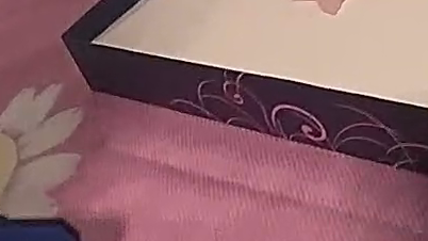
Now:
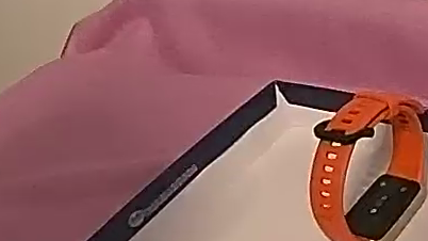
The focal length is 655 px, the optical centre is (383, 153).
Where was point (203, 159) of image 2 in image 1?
out of view
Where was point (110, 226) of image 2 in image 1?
out of view
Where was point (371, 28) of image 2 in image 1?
out of view
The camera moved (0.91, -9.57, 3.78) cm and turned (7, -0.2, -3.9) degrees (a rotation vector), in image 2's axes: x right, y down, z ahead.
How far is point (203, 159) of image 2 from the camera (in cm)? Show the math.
Same point in image 1: out of view, so can't triangulate
Depth by eye ≈ 32.4 cm
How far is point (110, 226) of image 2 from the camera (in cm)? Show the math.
Same point in image 1: out of view, so can't triangulate
Depth by eye ≈ 28.3 cm
